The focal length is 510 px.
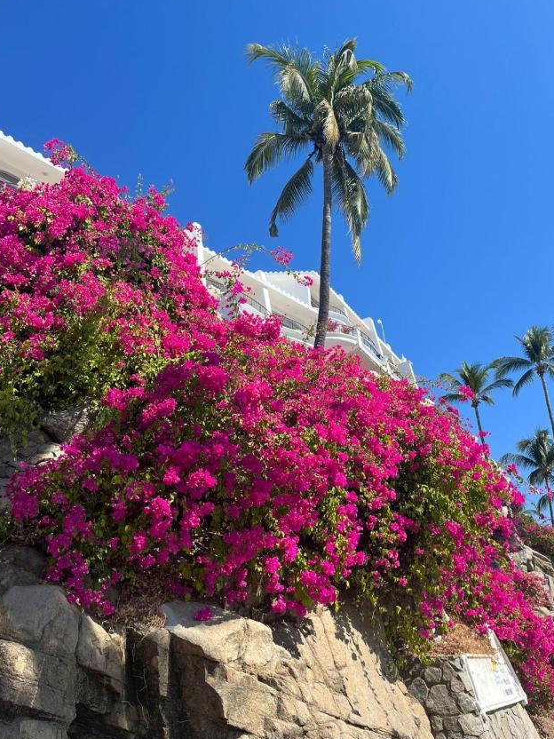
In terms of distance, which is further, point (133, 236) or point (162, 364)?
point (133, 236)

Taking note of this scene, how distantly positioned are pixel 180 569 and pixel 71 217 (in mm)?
6885

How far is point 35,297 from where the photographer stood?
7.68 metres

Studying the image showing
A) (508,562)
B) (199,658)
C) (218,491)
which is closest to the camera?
(199,658)

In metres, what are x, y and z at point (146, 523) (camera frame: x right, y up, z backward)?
(-1.36, -1.60, -5.30)

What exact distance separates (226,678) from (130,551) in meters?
1.46

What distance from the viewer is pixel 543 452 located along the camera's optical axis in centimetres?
4298

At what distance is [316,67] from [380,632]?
16.6 meters

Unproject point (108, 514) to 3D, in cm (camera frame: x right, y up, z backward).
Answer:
(-181, -156, -549)

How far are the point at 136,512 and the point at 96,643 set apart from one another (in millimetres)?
1323

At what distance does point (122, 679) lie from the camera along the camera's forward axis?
4.58 m

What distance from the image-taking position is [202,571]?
541 centimetres

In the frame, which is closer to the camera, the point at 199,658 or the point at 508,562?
the point at 199,658

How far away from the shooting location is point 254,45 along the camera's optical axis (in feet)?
54.2

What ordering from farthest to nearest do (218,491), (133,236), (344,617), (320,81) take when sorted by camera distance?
(320,81)
(133,236)
(344,617)
(218,491)

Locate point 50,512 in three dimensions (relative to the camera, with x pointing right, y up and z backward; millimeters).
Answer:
(-2411, -1513, -5415)

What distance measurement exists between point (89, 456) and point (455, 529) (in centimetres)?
528

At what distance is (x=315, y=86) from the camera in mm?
16694

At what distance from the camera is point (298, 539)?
600 cm

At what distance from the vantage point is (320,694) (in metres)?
5.55

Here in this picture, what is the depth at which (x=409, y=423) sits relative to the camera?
8.56m

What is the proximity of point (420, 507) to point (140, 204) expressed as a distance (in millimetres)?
8046

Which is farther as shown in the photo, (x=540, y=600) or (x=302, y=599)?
(x=540, y=600)
